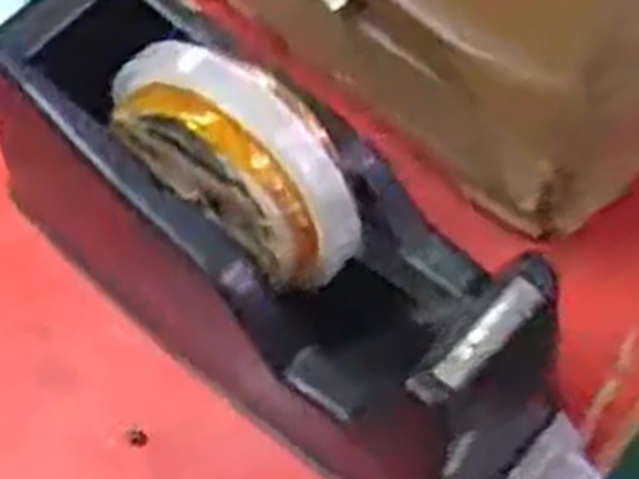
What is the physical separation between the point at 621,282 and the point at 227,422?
0.143m

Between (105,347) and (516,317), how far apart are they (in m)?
0.162

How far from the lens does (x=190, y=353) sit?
453mm

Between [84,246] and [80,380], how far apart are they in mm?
49

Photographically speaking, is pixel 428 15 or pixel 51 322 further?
pixel 51 322

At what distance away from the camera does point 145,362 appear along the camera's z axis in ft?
1.510

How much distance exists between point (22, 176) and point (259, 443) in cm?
13.0

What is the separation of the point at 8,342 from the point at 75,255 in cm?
3.9

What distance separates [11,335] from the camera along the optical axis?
0.472 meters

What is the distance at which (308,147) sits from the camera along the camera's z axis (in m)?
0.385

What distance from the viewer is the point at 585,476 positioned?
442mm

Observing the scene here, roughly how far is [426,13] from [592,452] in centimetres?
15.5

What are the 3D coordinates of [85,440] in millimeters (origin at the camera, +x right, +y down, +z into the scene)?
(-79, 68, 450)

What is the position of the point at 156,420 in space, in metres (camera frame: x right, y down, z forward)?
(-0.055, 0.061, 0.451)

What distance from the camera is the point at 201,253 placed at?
0.400 metres

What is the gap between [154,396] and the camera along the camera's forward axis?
0.455 metres

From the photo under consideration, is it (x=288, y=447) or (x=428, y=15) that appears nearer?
(x=428, y=15)

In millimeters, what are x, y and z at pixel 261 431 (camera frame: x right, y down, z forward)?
(-19, 64, 448)

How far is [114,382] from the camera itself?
0.458 m

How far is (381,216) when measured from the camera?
1.377ft

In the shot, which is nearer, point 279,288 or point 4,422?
point 279,288
